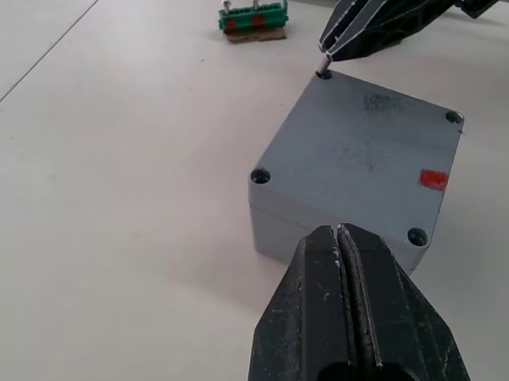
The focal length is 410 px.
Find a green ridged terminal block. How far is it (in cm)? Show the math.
Pixel: (241, 20)
Edge pixels: (219, 22), (286, 13)
Span in the image = √((286 - 219)² + (22 - 13)²) = 68 px
True span ≈ 4.4 cm
Distance = focal length × true span / span in the image = 410 × 4.4 / 68 = 26.5 cm
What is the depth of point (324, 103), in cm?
16.2
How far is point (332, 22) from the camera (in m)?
0.163
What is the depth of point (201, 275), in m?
0.174
